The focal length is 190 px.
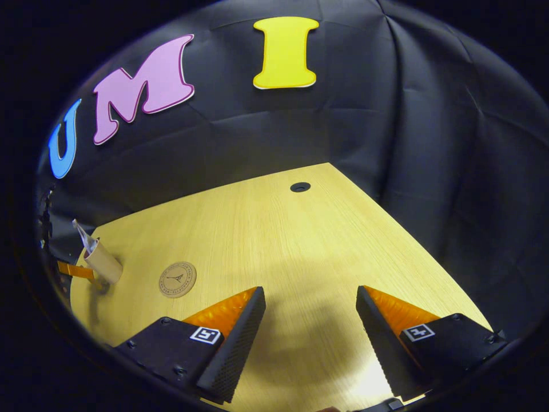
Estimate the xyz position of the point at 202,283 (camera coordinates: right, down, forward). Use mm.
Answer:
(-130, 146, 272)

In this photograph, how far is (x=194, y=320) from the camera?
0.288 ft

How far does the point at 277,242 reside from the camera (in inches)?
12.62

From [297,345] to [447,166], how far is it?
1.836ft

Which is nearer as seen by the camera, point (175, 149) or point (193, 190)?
point (175, 149)

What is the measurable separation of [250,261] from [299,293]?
0.11m

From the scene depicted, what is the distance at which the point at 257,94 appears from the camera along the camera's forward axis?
402 mm

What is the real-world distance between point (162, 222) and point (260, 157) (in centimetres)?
37.4

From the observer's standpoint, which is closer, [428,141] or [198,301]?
[198,301]

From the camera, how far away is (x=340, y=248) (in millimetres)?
273

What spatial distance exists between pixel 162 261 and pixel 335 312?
0.36m

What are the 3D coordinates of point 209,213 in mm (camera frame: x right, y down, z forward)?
(-171, 22, 460)

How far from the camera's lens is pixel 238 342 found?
0.07 metres

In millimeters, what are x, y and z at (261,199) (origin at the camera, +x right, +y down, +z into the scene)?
(-33, -19, 464)

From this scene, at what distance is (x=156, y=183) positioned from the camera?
52.2cm

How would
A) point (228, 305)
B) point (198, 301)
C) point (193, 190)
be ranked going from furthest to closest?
point (193, 190) > point (198, 301) > point (228, 305)

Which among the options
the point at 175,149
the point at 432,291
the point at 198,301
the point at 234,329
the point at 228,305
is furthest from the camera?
the point at 175,149

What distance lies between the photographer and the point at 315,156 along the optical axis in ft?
1.84

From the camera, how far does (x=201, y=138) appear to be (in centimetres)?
46.0

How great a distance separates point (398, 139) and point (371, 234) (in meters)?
0.38

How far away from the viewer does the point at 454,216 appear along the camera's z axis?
13.21 inches

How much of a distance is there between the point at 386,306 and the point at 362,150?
1.875 feet

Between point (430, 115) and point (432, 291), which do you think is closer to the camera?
point (432, 291)
